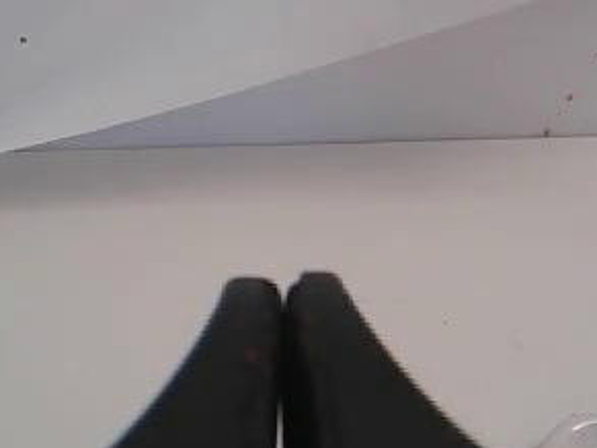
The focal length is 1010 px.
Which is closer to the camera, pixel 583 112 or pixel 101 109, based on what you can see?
pixel 101 109

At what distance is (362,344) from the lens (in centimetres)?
9.9

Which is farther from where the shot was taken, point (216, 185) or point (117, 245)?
point (216, 185)

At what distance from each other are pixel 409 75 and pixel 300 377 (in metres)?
0.60

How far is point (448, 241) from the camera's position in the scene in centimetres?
59.4

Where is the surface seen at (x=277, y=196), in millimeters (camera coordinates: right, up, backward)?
(-13, 18, -643)

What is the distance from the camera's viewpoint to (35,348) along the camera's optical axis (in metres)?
0.50

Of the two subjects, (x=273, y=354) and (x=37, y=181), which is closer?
(x=273, y=354)

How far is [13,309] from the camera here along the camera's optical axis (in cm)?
52.8

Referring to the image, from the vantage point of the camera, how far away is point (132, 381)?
0.48 m

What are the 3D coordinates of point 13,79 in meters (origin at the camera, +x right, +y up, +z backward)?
(-0.169, 0.086, -0.591)

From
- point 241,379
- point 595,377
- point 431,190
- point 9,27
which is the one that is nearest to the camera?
point 241,379

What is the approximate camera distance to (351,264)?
57.0 cm

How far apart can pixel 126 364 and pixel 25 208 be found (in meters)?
0.18

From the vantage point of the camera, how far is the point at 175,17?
582mm

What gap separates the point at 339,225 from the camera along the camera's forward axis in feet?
2.00

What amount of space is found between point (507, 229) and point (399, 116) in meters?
0.13

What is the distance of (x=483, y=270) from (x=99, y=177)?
0.850 feet

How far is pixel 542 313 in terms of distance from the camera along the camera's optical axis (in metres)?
0.53

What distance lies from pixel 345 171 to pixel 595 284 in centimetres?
18.9

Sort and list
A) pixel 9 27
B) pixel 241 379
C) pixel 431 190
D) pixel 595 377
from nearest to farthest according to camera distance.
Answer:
1. pixel 241 379
2. pixel 595 377
3. pixel 9 27
4. pixel 431 190

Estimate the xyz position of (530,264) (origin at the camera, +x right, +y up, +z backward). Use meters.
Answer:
(0.129, -0.022, -0.571)

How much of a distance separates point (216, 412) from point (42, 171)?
24.11 inches
